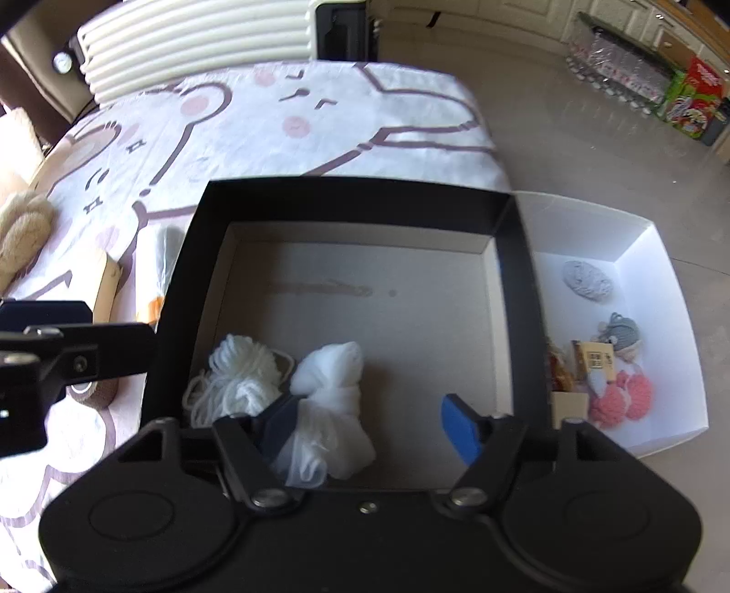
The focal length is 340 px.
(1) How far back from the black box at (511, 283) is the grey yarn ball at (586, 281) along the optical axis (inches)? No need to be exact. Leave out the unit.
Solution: 8
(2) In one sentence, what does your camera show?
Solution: A black-rimmed box holding a bundle of white yarn and a tied bundle of sheer white material sits on a table with a cartoon-patterned cloth, next to a white box of small items.
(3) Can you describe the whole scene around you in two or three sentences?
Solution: My dark gripper is over an open box with a black rim, which holds a bundle of white string and a bunched-up piece of sheer white material. To its right is a white open box with a grey oval object, pink-red fluffy balls and other small items, and under the black-rimmed box is a white cloth printed with cartoon faces. Behind them are a shiny floor, pale cabinets and some packaged goods in the far corner.
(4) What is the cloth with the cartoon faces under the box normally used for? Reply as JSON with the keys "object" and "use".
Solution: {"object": "patterned cloth", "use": "covering a surface to protect and decorate it"}
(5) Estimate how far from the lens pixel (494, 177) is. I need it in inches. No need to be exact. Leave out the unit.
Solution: 12
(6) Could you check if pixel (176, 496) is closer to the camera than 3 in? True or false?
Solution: True.
